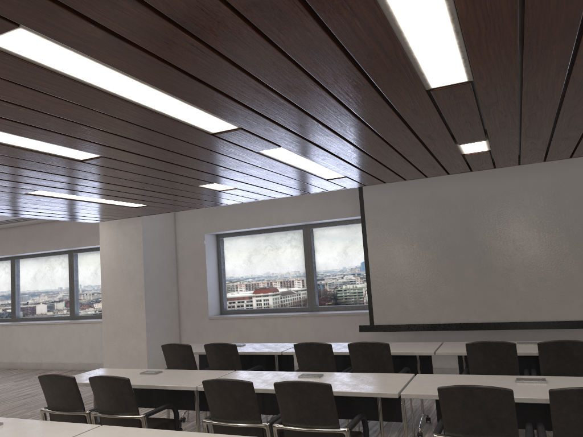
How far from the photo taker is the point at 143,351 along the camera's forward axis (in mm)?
7975

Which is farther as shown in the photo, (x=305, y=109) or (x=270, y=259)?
(x=270, y=259)

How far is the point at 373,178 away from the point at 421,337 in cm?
305

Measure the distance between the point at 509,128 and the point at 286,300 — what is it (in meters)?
5.58

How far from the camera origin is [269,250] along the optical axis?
8.64 metres

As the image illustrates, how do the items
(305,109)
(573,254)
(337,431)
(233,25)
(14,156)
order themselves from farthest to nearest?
(573,254) > (14,156) > (337,431) > (305,109) > (233,25)

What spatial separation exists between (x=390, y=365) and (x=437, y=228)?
261 centimetres

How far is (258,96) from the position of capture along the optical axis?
8.23 feet

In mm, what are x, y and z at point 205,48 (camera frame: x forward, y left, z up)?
(1942, 332, 654)

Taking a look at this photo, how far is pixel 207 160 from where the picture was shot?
382 cm

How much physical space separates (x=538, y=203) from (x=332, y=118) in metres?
4.13

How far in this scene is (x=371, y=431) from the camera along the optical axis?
490cm

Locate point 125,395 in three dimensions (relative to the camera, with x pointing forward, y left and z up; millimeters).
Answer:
(3613, 1188, -1264)

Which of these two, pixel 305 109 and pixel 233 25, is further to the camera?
pixel 305 109

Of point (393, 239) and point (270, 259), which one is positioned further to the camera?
point (270, 259)

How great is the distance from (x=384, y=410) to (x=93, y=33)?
3182 millimetres

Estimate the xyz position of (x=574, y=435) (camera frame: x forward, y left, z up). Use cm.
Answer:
(250, -140, -107)

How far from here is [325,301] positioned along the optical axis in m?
8.16

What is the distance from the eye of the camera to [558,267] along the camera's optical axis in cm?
591

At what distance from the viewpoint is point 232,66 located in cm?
212

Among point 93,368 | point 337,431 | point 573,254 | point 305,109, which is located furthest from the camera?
point 93,368

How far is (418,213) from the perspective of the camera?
661cm

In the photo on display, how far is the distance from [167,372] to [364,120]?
2823 mm
